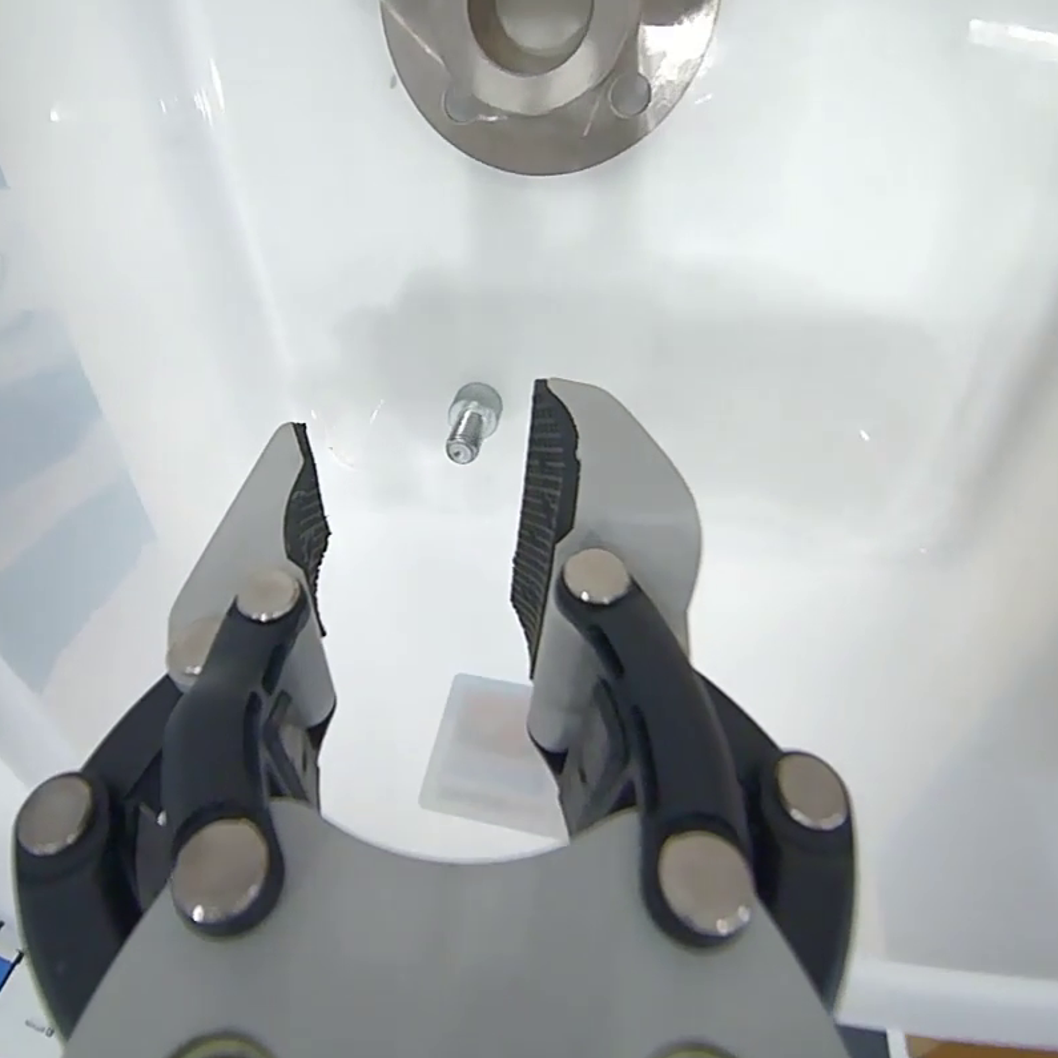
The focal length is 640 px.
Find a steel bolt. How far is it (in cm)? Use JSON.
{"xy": [466, 419], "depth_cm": 16.1}
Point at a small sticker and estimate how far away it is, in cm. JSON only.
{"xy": [483, 747], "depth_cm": 13.6}
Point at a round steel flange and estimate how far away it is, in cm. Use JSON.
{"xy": [550, 27], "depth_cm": 9.6}
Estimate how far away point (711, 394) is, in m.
0.149
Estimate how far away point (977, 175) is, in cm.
11.0
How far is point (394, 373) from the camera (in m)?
0.166
